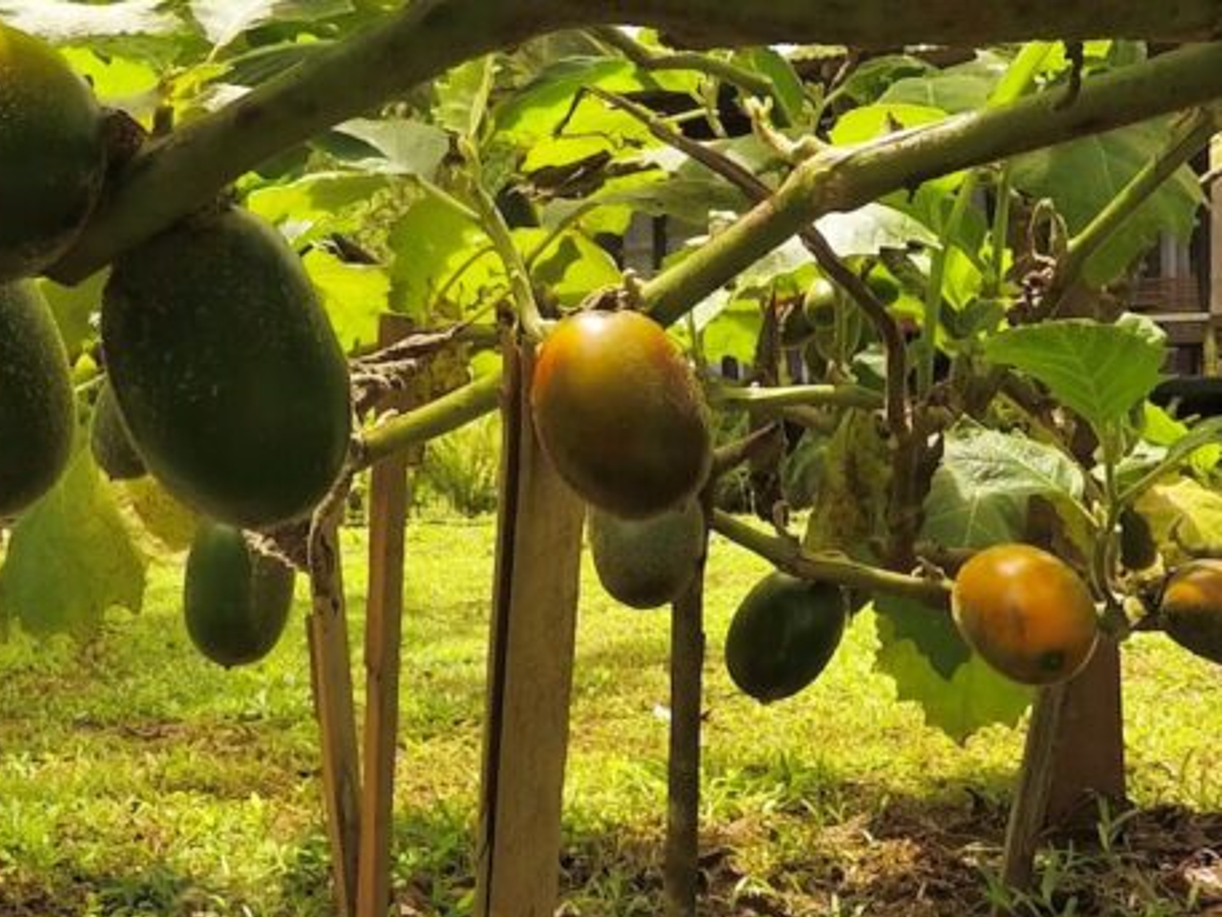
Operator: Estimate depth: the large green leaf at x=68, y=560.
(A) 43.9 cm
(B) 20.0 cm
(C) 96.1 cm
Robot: C
